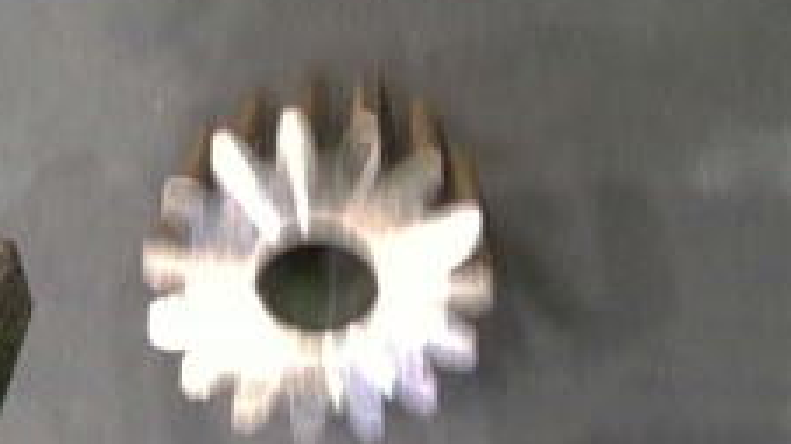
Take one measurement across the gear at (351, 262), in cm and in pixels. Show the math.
Real size ≈ 4.2 cm
Opposite edges: (145, 275), (484, 255)
Apparent size = √((484 − 145)² + (275 − 255)²) = 340 px
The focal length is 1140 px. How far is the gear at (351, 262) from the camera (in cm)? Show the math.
Depth = focal length × real size ÷ apparent size = 1140 × 4.2 ÷ 340 = 14.1 cm
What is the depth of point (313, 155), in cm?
13.5
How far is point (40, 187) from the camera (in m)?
0.163
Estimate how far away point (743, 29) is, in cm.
15.2
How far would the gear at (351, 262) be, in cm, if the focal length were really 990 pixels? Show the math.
Depth = focal length × real size ÷ apparent size = 990 × 4.2 ÷ 340 = 12.2 cm
